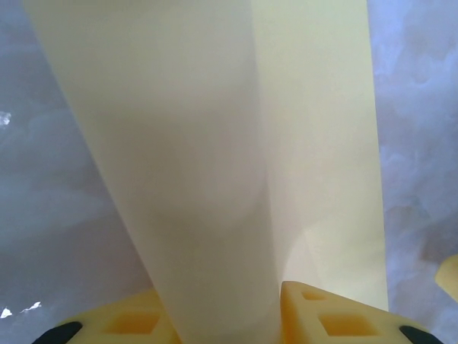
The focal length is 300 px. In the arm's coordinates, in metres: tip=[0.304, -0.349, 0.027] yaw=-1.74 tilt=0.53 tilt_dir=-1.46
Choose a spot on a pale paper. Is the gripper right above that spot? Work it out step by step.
Pale paper: pixel (313, 42)
Where the gripper would land: (241, 294)
Gap right in the image ~ 0.031 m
Gap up in the image ~ 0.075 m
Image right, in the arm's axes = (cos(yaw), sin(yaw)) = (cos(-1.74), sin(-1.74)) = (-0.168, -0.986)
Image up, in the arm's axes = (-sin(yaw), cos(yaw)) = (0.986, -0.168)
Move = gap right * image right + gap up * image up = 0.031 * (-0.168, -0.986) + 0.075 * (0.986, -0.168) = (0.069, -0.043) m
Target = tip + move = (0.304, -0.349) + (0.069, -0.043) = (0.373, -0.392) m
Distance to move = sqrt(0.069**2 + (-0.043)**2) = 0.081 m
Lined up (within 0.02 m)? 0.081 >= 0.02, so no
